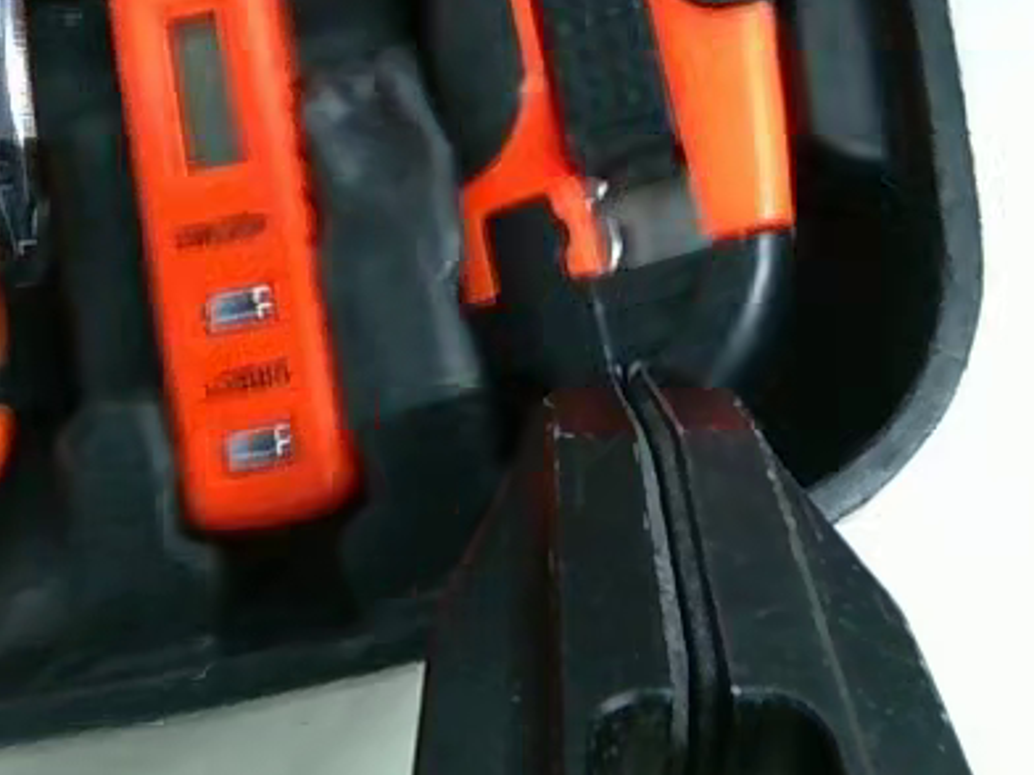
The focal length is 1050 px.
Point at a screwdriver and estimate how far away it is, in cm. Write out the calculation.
Pixel: (207, 67)
Endpoints: (128, 129), (295, 104)
Span in pixels = sqrt((295 - 128)**2 + (129 - 104)**2) = 169 px
Actual span ~ 1.7 cm
Depth = focal length * actual span / span in pixels = 1050 * 1.7 / 169 = 10.6 cm
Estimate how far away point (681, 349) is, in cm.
10.7
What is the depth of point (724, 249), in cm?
10.7
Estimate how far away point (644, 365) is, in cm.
10.4
